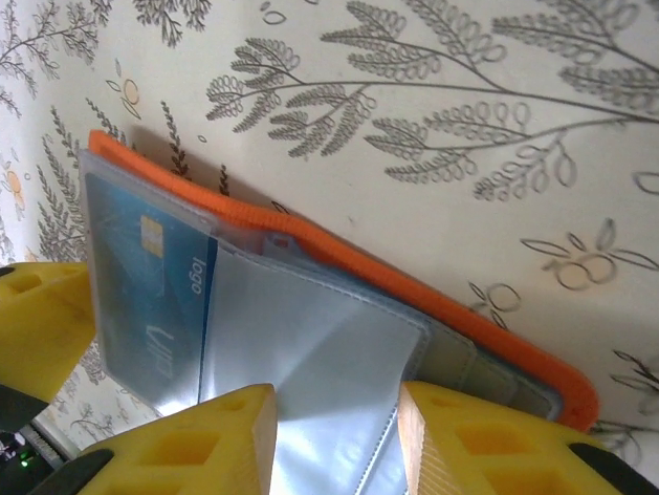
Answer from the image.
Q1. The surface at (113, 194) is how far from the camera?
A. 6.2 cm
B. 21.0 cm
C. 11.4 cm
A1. C

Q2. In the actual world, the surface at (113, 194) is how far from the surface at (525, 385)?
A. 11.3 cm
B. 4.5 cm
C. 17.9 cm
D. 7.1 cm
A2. A

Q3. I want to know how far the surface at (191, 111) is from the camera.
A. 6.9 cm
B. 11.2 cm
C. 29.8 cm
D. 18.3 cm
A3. B

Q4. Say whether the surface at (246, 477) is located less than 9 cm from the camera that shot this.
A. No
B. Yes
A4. B

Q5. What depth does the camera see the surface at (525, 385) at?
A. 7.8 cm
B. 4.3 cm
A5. A

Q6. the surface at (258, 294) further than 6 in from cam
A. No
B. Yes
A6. A

